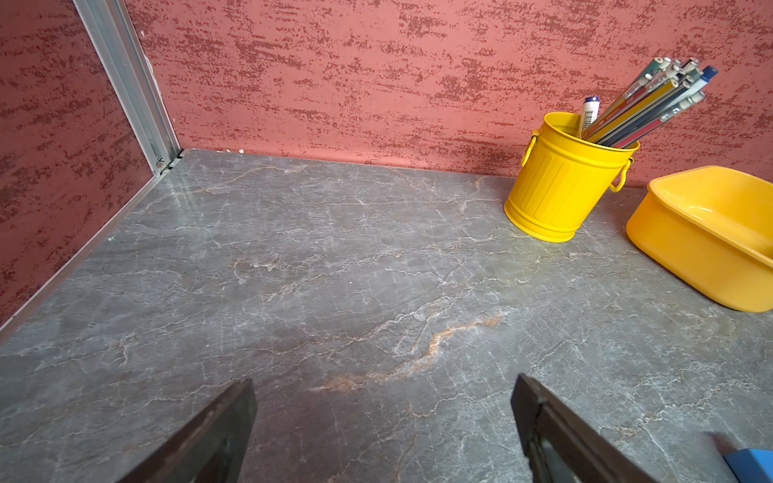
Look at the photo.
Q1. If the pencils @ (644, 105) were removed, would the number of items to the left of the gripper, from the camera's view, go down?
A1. no

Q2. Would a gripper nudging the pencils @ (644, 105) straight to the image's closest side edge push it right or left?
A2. right

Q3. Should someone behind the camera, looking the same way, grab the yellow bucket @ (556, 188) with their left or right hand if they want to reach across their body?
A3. left

